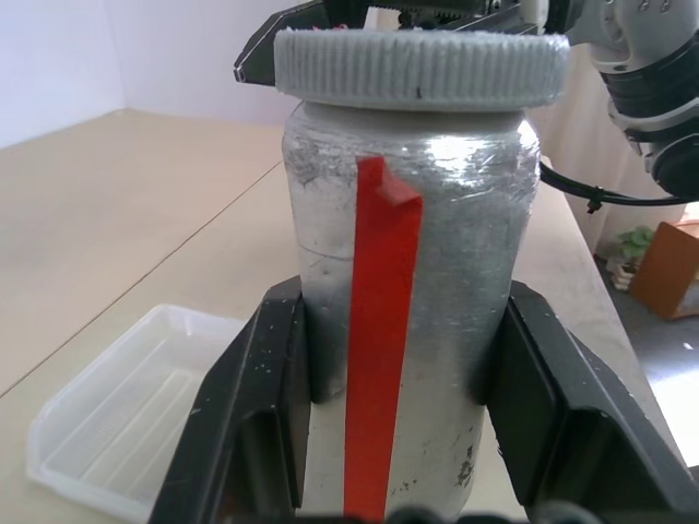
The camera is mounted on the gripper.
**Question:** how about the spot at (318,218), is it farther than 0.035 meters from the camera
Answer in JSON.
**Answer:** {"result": true}

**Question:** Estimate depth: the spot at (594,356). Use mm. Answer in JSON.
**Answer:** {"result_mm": 68}

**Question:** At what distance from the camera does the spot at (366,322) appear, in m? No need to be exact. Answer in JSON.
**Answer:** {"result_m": 0.07}

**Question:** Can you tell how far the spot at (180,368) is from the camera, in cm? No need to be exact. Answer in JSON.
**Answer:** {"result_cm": 27}

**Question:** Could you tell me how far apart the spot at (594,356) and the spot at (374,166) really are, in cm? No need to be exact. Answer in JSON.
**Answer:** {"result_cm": 5}

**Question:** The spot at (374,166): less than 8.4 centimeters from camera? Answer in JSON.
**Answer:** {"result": true}

